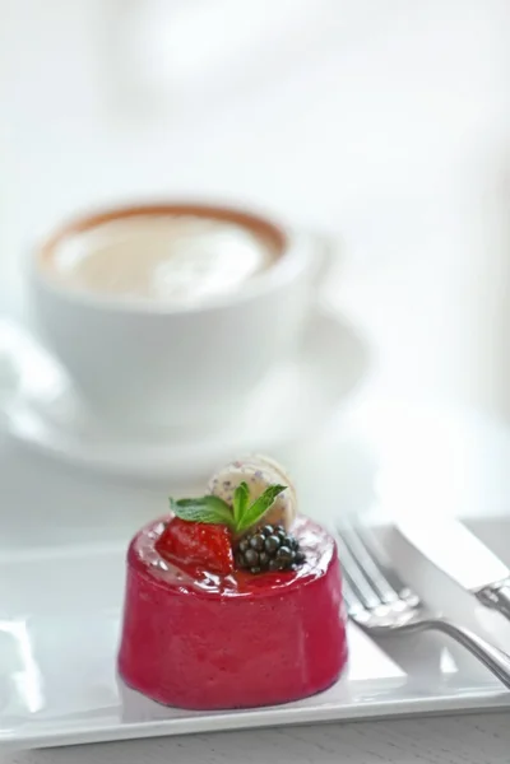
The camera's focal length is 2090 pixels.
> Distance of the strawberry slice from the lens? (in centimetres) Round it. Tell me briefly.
Looks like 60cm.
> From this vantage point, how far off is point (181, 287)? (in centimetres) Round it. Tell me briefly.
Looks like 77cm.
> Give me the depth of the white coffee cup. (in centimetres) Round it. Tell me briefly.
Maybe 75cm.
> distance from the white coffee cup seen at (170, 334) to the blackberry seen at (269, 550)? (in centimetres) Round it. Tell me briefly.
Looks like 17cm.
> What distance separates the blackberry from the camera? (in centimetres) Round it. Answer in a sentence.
It's 60cm away.
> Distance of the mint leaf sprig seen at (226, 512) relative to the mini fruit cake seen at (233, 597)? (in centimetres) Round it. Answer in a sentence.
That's roughly 3cm.
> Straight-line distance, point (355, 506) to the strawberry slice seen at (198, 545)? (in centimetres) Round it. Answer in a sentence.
It comes to 16cm.
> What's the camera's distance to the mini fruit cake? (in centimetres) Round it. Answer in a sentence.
The mini fruit cake sits about 59cm away.
